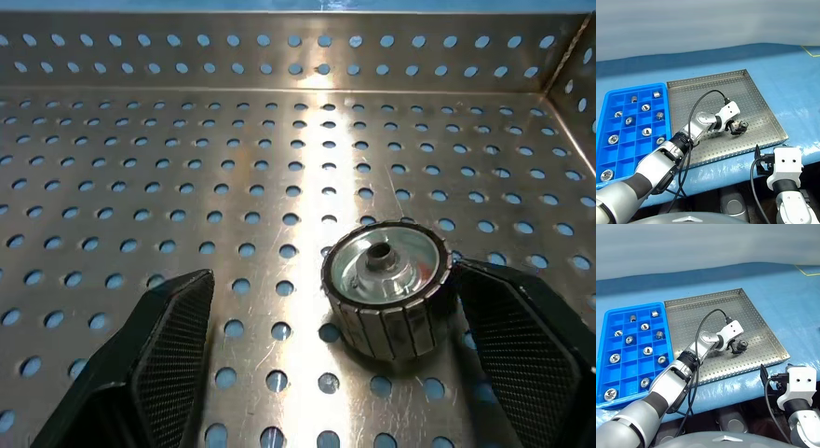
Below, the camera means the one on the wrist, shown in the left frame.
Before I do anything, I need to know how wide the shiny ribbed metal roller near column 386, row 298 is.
2.9 cm
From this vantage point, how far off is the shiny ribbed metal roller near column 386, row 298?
9.4 cm
